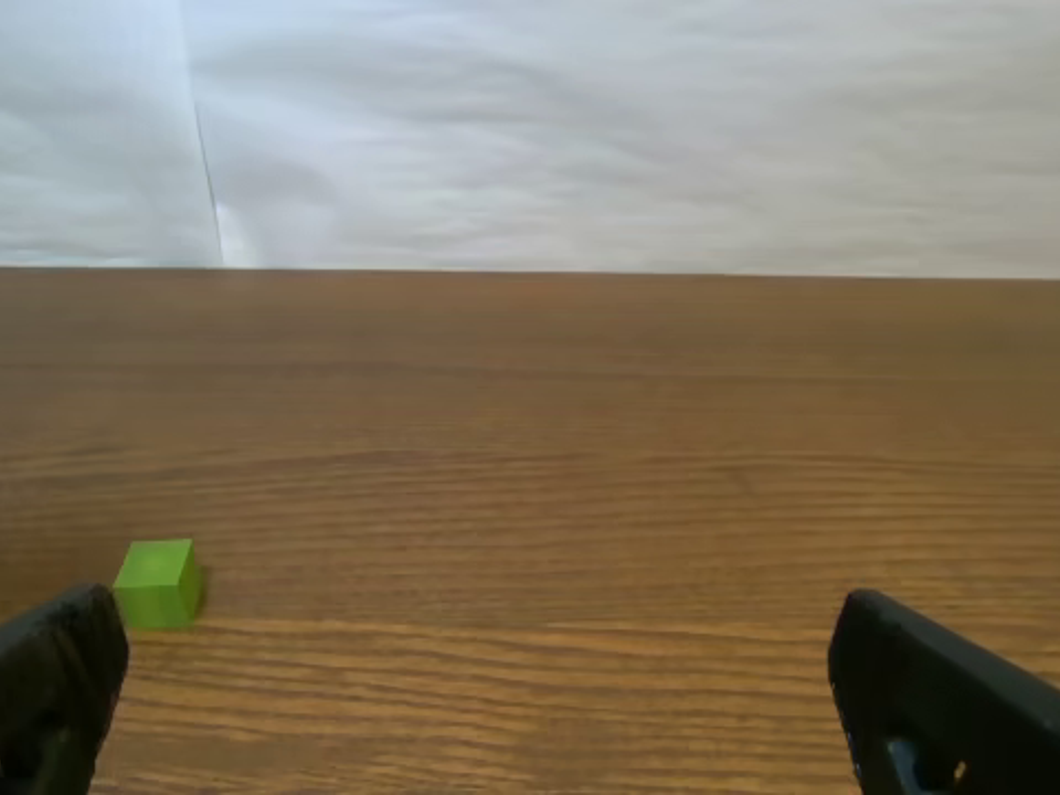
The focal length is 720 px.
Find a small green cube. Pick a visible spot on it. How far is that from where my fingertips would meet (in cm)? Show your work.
Where the fingertips would meet: at (481, 619), depth ≈ 9.8 cm
Small green cube: at (160, 577), depth ≈ 29.7 cm
Forward = object depth - fingertip depth = 29.7 - 9.8 = 19.9 cm
Right of the fingertips ≈ -13.2 cm
Down from the fingertips ≈ 4.2 cm
Straight-line distance = √(forward² + right² + down²) = √(19.9² + (-13.2)² + 4.2²) = 24.2 cm
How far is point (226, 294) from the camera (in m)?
0.588
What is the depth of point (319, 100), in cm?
55.7
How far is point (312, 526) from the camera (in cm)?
36.2
